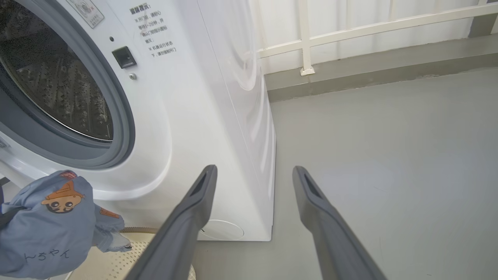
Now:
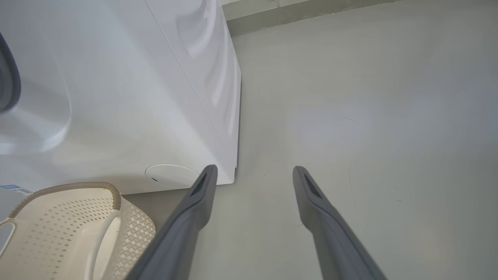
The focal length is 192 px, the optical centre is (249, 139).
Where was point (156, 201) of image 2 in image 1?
[198, 251]
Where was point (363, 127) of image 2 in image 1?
[392, 198]
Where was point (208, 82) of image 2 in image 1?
[259, 154]
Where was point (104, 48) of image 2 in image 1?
[211, 144]
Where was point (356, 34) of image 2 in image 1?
[380, 108]
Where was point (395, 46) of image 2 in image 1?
[417, 122]
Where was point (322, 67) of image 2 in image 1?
[350, 137]
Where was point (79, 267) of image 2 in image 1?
out of view
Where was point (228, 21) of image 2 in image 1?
[266, 91]
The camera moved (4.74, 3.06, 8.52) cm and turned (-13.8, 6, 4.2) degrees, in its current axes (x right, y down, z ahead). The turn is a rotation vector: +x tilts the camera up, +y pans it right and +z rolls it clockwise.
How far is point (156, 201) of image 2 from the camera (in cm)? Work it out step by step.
Same point in image 1: (198, 251)
Lens distortion: small
Without the rotation = (198, 251) rotated by (13.8, -6, -4.2) degrees = (189, 202)
Shift in x = 189 - 156 = 33 px
Pixels from centre = 189 - 249 = -60 px
Depth = (focal length * move right - pixels from centre * move ahead) / shift = (192 * 4.74 - (-60) * 8.52) / 33 = (910.08 - (-511.2)) / 33 = 1421.28 / 33 = 43.1 cm
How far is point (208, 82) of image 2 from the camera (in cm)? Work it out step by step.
Same point in image 1: (259, 154)
Lens distortion: small
Without the rotation = (259, 154) rotated by (13.8, -6, -4.2) degrees = (238, 107)
Shift in x = 238 - 208 = 30 px
Pixels from centre = 238 - 249 = -11 px
Depth = (focal length * move right - pixels from centre * move ahead) / shift = (192 * 4.74 - (-11) * 8.52) / 30 = (910.08 - (-93.72)) / 30 = 1003.8 / 30 = 33.5 cm
